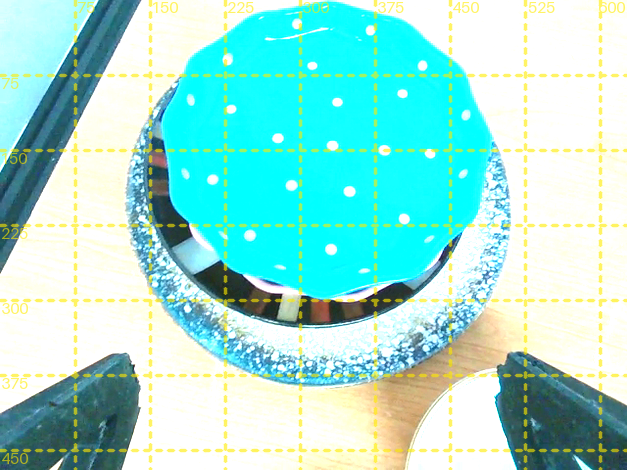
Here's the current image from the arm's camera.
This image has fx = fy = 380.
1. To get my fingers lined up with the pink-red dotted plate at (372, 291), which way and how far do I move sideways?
right 1.3 inches
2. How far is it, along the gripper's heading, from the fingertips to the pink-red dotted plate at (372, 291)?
about 4.6 inches
